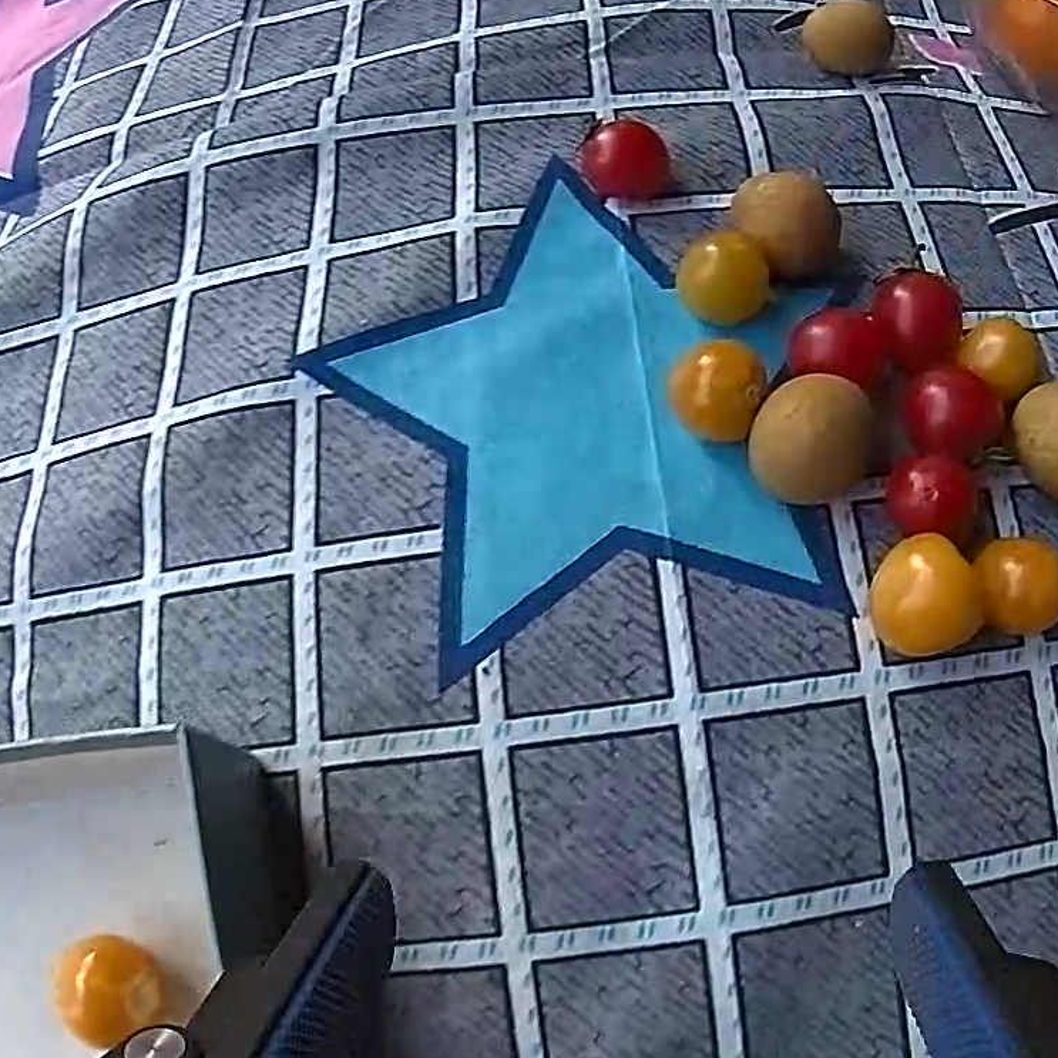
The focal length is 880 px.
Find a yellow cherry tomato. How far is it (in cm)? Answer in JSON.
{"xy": [920, 593], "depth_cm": 16.8}
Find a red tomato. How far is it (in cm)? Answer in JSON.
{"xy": [842, 342], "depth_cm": 18.3}
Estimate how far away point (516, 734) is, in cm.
17.8
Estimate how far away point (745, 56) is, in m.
0.23
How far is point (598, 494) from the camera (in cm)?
19.1
